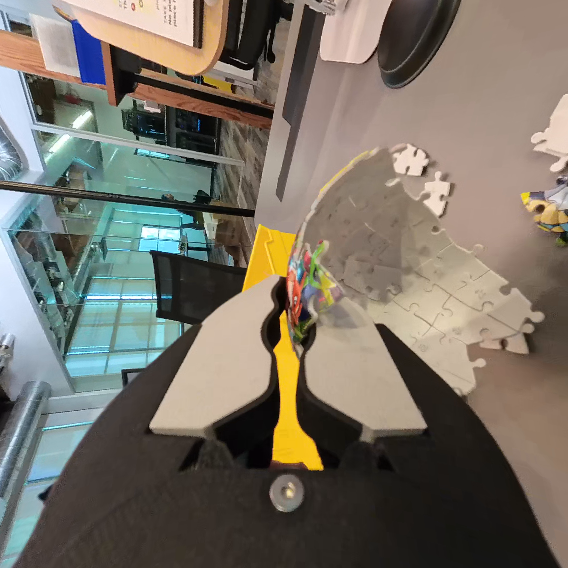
Measured in 3D, the distance from point (x=382, y=433) to point (x=447, y=152) is 9 inches.
Of point (x=447, y=152) and point (x=393, y=327), the more distant from the viewpoint is point (x=447, y=152).
Point (x=382, y=433) has a depth from the camera of 2 inches.
From where the picture was taken, point (x=15, y=56) is about 79 inches away.
The nearer to the camera, of point (x=548, y=469) and point (x=29, y=446), is point (x=548, y=469).
Point (x=498, y=328) appears at a camera distance of 6 inches.
